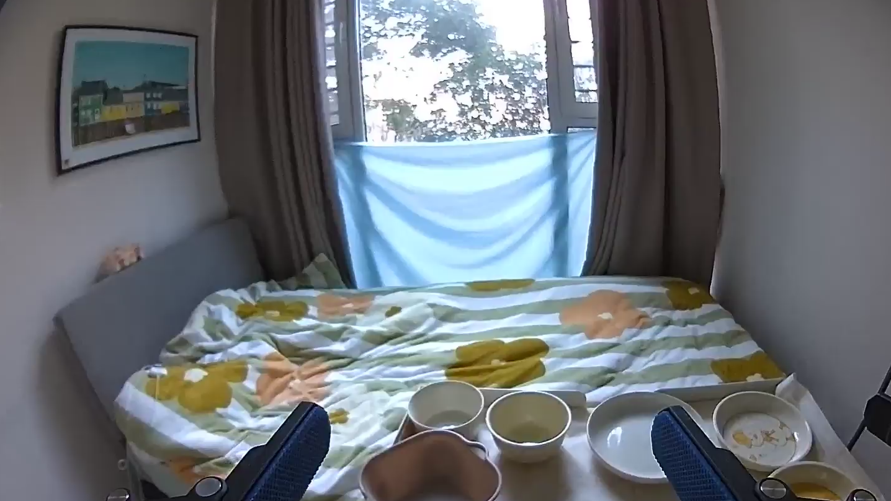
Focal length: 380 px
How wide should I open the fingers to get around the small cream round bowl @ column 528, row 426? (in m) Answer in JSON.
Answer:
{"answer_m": 0.113}
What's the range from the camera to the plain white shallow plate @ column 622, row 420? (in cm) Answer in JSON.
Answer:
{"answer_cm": 55.2}
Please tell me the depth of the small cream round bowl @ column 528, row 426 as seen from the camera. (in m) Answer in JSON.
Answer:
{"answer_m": 0.540}
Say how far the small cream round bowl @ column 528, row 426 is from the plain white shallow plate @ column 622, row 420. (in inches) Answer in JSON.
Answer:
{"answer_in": 5.9}
